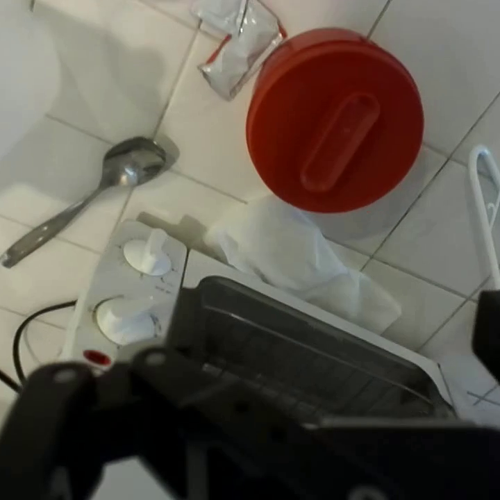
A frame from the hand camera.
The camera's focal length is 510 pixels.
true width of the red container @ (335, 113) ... 121 mm
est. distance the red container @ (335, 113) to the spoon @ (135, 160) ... 164 mm
